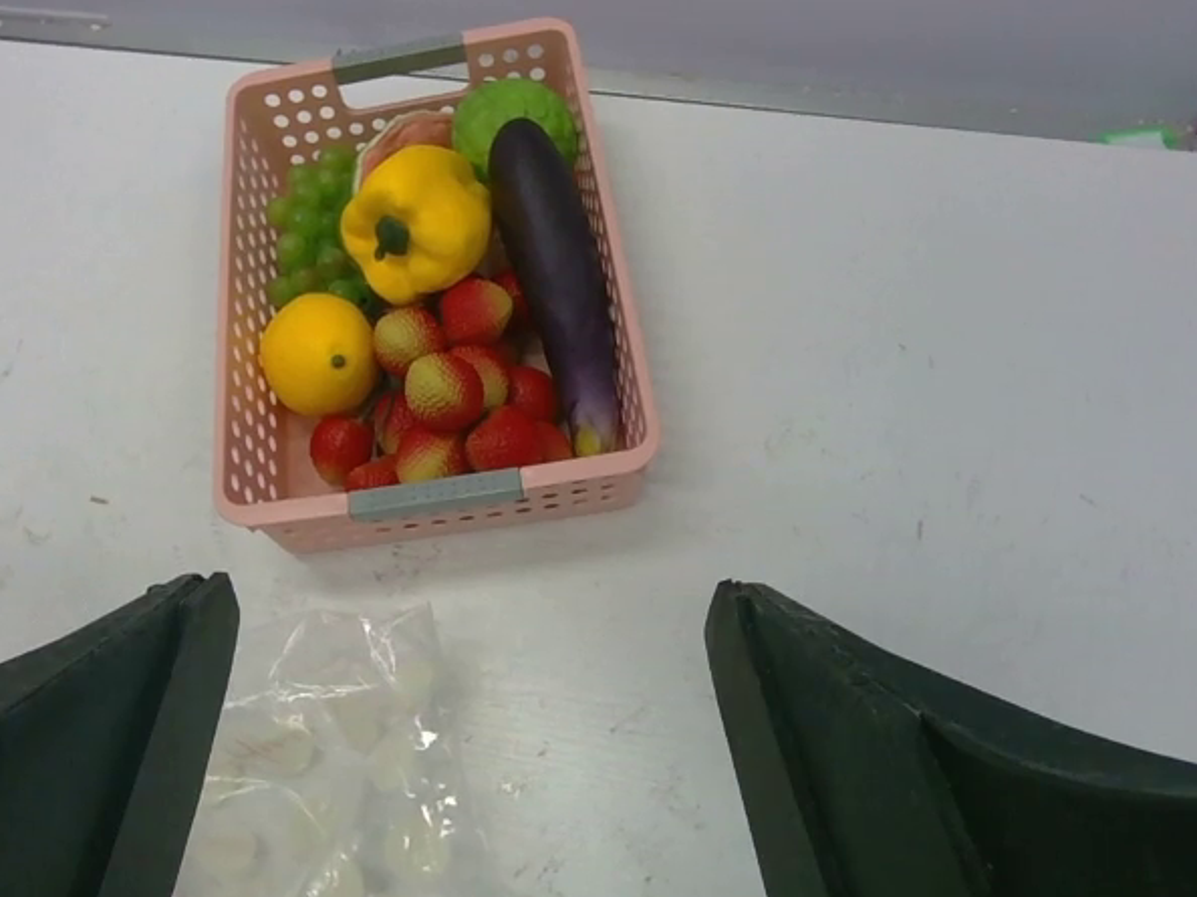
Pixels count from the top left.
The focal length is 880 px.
Prompt: with the basket at 287,111 as reference, is the yellow round fruit at 317,341 up or down in the image
Response: down

Prompt: Robot gripper fingers open to 2.5 cm: is the yellow round fruit at 317,341 narrow enough to fit between them? Yes or no?
Response: no

Prompt: Is a gripper opening of 10 cm too small to fit around the pepper at 418,212? Yes or no?
Response: no

Prompt: Given the location of the pepper at 418,212, what camera-frame translation (left/right, up/down, forward/back) would bring the yellow round fruit at 317,341 to it? Report lengths in centimeters. No need to be exact.
Response: 5 cm to the right / 6 cm up / 1 cm back

Prompt: Which lateral direction should the basket at 287,111 be displaced in so that it is horizontally centred in the frame, the camera remaining stationary?
Response: right

